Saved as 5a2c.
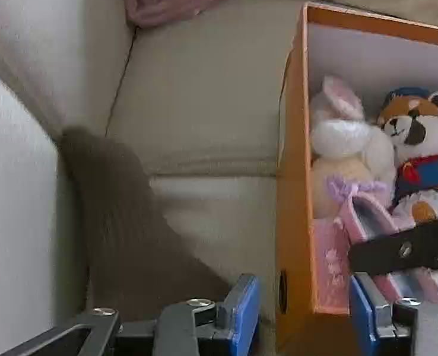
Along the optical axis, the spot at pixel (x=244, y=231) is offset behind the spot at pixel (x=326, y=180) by 4.7cm.
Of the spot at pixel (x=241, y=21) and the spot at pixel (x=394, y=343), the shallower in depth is the spot at pixel (x=394, y=343).
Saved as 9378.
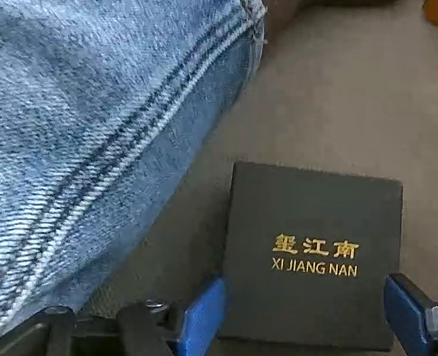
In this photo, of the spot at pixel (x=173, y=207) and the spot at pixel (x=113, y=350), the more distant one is the spot at pixel (x=173, y=207).
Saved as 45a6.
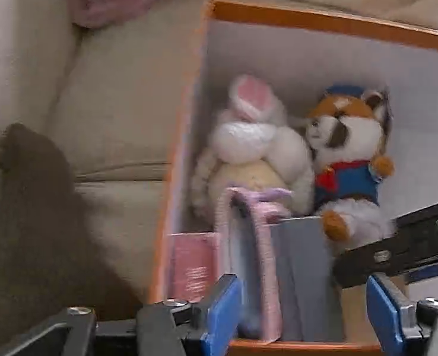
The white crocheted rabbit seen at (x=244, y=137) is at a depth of 24.6cm.
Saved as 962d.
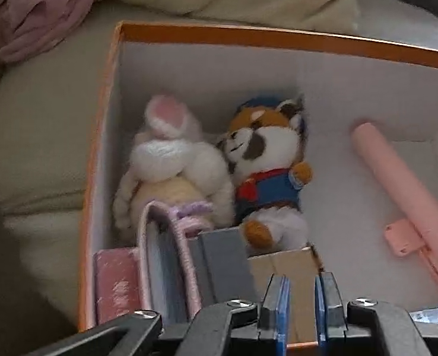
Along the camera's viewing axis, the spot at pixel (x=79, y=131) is 36.6cm out.
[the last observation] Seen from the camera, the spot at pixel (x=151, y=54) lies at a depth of 28.5cm.
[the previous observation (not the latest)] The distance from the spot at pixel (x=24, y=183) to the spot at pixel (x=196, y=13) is 23.7cm.
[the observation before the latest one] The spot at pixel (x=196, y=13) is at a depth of 42.0cm.
